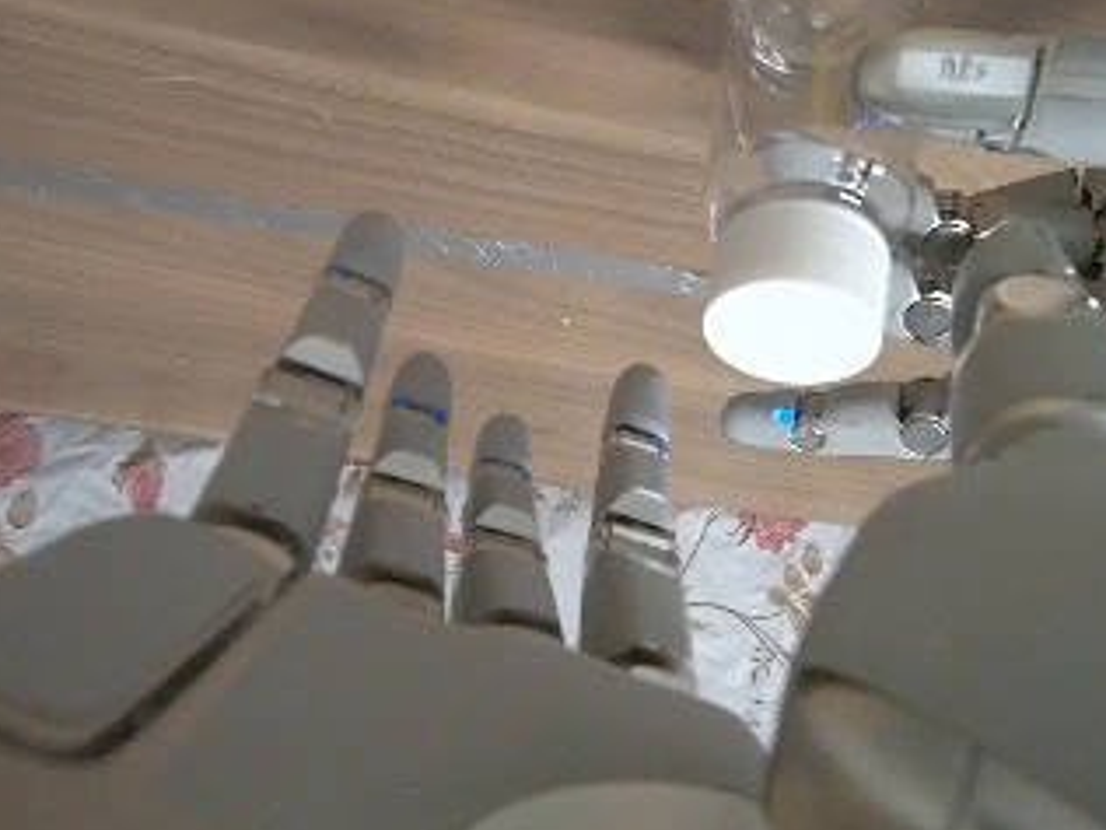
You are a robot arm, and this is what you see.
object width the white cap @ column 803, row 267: 1.3 in
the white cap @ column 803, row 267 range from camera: 5.9 in
